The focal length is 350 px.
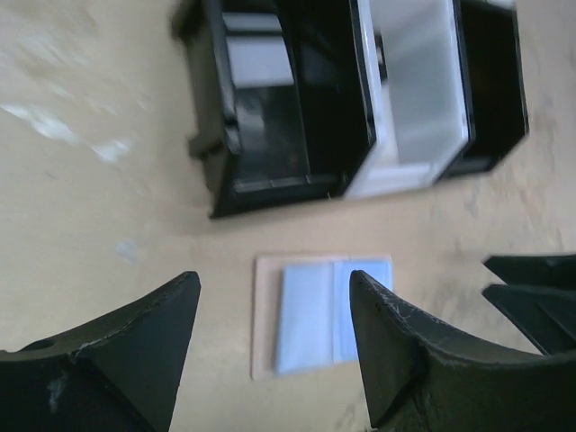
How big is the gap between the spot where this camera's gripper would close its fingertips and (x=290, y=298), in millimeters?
166

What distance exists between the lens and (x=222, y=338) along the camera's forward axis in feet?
0.92

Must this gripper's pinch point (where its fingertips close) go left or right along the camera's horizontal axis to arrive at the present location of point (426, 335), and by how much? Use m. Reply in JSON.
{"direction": "right", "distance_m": 0.038}

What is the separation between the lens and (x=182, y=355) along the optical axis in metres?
0.12

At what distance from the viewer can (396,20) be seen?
34.3 centimetres

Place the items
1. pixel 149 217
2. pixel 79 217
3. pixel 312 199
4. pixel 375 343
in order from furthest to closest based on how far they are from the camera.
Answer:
pixel 312 199 → pixel 149 217 → pixel 79 217 → pixel 375 343

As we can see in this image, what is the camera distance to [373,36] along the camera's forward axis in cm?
26.4

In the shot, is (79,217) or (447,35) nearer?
(79,217)

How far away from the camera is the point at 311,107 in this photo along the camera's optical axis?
1.013 ft

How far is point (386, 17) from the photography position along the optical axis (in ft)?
1.12

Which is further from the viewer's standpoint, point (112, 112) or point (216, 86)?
point (112, 112)

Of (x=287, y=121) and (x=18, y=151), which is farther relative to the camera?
(x=287, y=121)

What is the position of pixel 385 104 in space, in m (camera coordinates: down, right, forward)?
(-0.125, 0.102, 0.380)

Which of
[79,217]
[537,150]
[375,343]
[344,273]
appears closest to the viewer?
[375,343]

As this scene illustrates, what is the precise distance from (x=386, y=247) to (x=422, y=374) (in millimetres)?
320

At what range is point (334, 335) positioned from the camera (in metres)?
0.33

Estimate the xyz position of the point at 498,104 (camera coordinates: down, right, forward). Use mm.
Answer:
(-134, 241, 405)

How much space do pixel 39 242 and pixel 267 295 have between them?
170 mm

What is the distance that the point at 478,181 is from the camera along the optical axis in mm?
474

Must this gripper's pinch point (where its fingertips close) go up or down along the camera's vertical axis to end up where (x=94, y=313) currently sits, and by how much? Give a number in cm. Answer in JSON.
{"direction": "down", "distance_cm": 3.9}

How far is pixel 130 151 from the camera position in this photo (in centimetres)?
24.7

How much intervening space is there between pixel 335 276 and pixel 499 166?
33.6 centimetres

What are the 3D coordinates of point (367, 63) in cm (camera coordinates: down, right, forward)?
(-11.7, 5.7, 26.2)

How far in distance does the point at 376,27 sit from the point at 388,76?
5.1cm

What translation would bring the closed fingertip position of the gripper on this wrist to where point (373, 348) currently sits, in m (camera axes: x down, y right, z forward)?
(0.014, 0.033, -0.043)

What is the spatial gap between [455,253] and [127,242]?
0.38 meters

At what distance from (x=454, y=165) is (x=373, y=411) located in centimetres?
30.3
